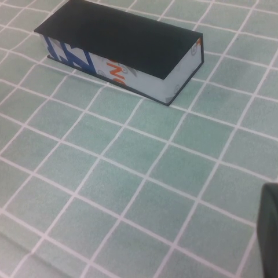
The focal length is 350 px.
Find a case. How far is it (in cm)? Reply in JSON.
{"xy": [123, 46], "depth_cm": 35.3}
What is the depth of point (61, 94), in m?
0.380
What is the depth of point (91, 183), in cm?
30.9
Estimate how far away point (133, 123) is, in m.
0.340
